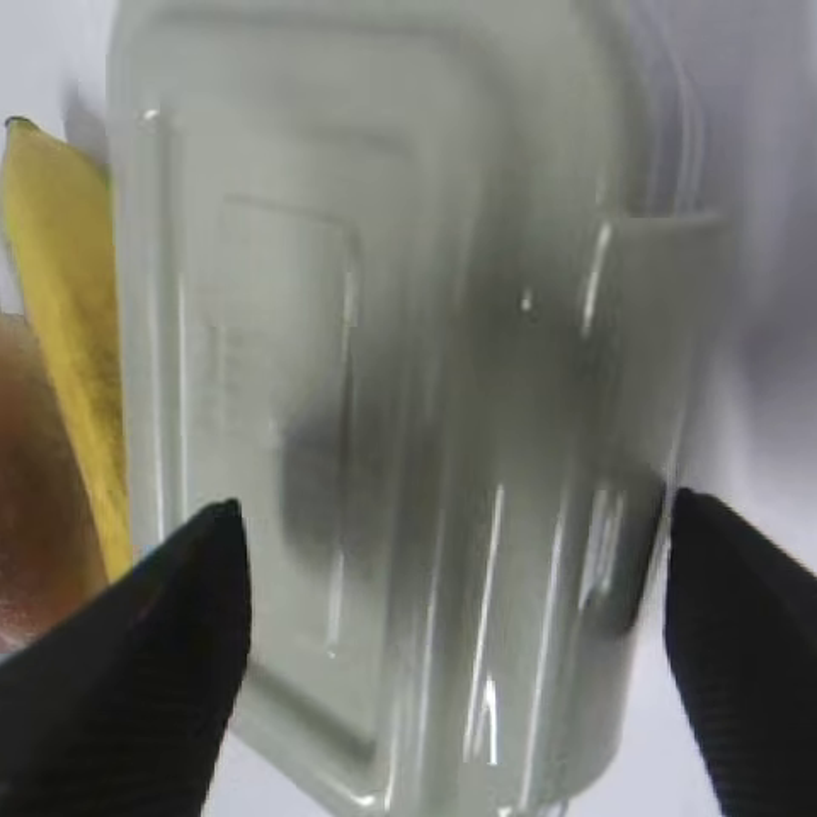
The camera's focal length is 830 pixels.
Suppose the image is mirrored across its vertical midline. Is the banana located at x=53, y=188 then left or right of centre?
right

With image rows numbered from the top starting at zero, is the row number of the banana located at x=53, y=188 smaller than that of the bread located at x=7, y=548?
yes

